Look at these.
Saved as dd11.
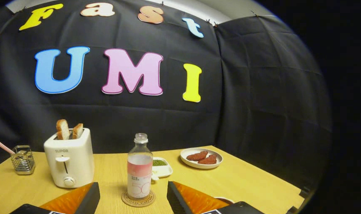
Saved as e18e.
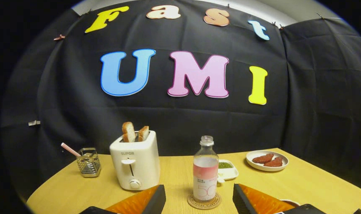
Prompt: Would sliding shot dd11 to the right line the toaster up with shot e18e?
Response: yes

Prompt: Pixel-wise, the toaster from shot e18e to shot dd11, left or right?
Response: left

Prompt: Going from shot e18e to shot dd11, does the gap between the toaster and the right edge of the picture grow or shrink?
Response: grow

